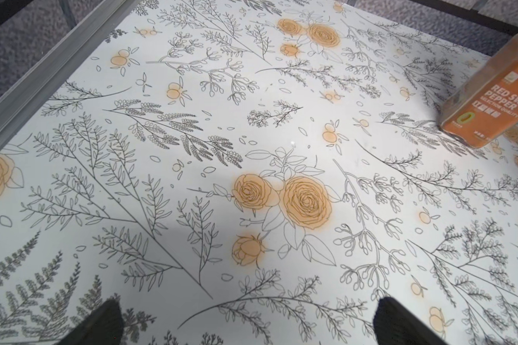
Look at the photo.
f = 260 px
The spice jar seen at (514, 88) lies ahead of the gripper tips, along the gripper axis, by 5.6 inches.
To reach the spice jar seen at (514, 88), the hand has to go right.
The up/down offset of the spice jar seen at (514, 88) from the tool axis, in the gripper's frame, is 1.7 inches up.
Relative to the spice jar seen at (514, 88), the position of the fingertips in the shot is lower.
